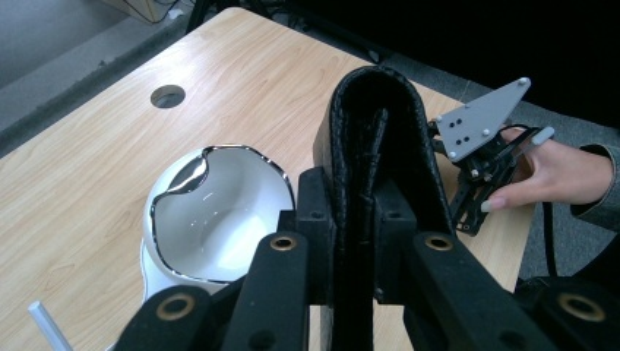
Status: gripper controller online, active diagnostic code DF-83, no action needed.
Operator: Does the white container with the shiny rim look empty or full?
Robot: It looks empty
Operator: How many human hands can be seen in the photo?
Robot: One hand
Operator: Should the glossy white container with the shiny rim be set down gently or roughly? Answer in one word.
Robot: Gently
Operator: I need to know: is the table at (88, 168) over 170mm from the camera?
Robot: yes
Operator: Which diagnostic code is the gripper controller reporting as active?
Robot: DF-83
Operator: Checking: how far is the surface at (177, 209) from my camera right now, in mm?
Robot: 288
